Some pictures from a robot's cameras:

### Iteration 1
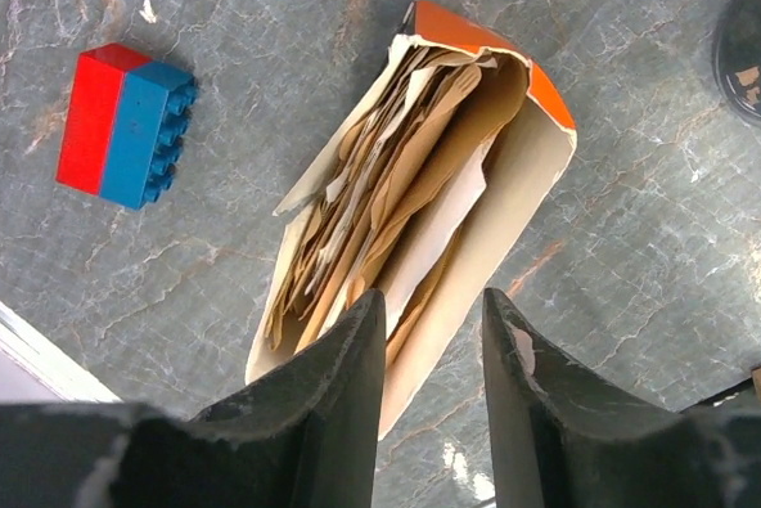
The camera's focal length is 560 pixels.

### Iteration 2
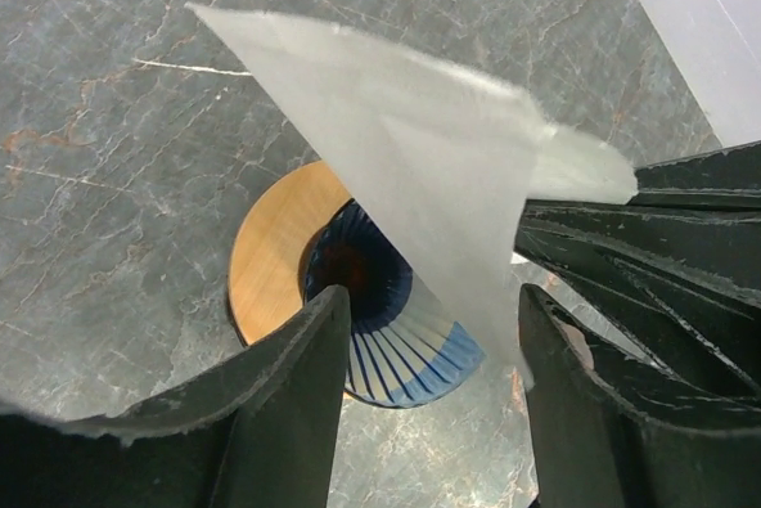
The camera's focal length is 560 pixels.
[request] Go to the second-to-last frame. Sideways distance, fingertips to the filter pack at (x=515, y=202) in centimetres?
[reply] 2.5 cm to the right
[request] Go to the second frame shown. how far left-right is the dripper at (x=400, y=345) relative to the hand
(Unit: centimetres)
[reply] 1.6 cm to the left
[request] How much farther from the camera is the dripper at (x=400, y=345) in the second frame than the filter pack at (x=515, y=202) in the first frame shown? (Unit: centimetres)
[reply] 9.7 cm
